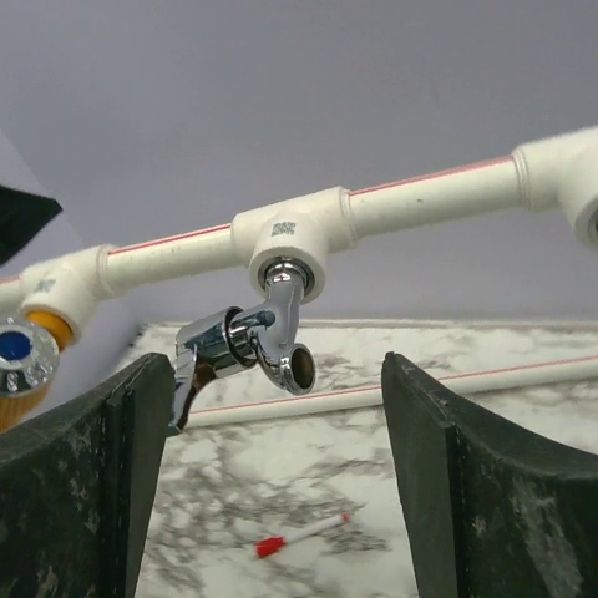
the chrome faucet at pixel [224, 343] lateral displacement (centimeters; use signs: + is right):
-2.4
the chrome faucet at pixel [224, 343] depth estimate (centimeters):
20.9
